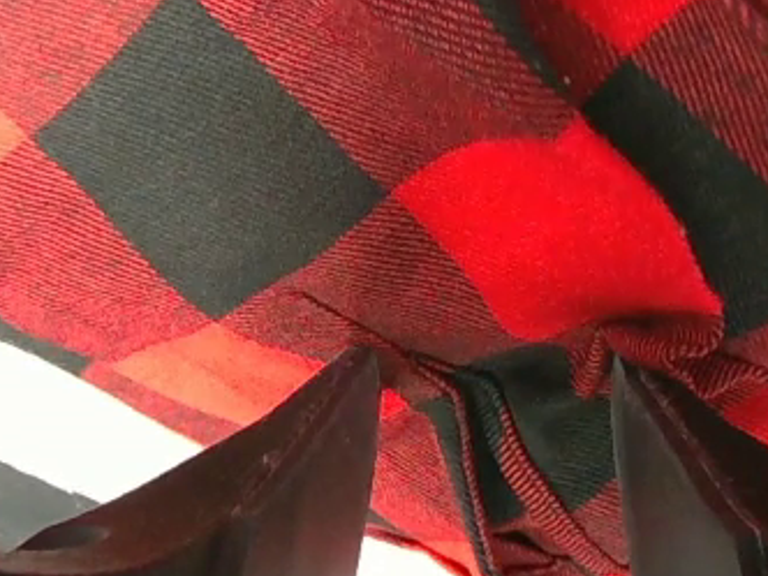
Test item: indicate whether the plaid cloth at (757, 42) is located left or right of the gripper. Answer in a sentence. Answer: The side of the gripper that the plaid cloth at (757, 42) is on is the right.
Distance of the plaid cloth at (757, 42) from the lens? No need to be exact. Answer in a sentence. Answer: Judging by eye, the plaid cloth at (757, 42) is 99 mm from the camera.
